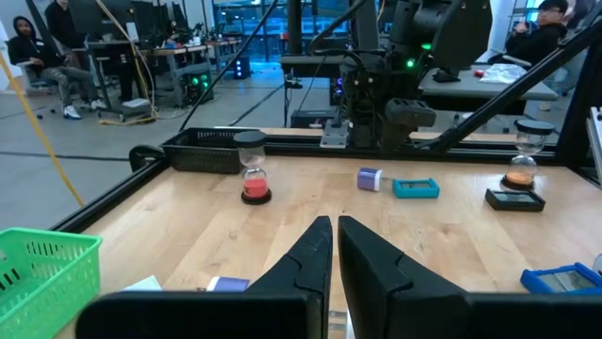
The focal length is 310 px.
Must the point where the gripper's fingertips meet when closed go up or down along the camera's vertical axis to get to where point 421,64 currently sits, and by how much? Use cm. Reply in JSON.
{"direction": "up", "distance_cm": 15.6}

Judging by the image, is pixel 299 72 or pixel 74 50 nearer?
pixel 299 72

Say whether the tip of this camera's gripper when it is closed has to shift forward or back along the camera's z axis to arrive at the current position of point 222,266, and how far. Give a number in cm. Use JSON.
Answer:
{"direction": "forward", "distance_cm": 22.1}

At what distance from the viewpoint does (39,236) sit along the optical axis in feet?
0.964

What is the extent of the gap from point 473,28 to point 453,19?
0.027m

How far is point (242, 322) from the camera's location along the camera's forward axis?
36 millimetres

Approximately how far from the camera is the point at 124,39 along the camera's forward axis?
3.505m

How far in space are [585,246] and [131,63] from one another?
14.017 ft

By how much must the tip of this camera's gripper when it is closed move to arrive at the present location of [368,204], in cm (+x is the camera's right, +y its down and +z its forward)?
(8.2, 2.7, 32.6)

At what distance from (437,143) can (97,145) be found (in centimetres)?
340.5

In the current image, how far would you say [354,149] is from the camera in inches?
23.00

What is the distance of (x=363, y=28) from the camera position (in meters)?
0.520

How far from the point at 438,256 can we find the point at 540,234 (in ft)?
0.468

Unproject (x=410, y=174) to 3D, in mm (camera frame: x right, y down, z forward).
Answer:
(182, 3, 518)

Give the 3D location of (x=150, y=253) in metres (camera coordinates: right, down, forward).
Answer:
(-0.178, 0.094, 0.351)

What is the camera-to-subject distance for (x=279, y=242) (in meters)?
0.365

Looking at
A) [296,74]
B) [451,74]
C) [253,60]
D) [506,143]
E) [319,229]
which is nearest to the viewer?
[319,229]

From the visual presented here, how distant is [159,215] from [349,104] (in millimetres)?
362

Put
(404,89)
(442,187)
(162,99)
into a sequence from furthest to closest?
1. (162,99)
2. (442,187)
3. (404,89)

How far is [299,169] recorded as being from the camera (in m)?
0.545

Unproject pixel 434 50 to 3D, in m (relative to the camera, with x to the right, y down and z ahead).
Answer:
(0.133, -0.125, 0.309)

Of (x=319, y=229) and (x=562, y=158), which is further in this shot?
(x=562, y=158)

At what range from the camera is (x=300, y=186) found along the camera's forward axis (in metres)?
0.490

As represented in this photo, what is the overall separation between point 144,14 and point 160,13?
266 mm

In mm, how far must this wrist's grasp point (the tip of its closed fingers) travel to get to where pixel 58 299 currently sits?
273

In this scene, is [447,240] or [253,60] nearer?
[447,240]

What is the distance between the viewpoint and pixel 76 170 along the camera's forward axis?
98.54 inches
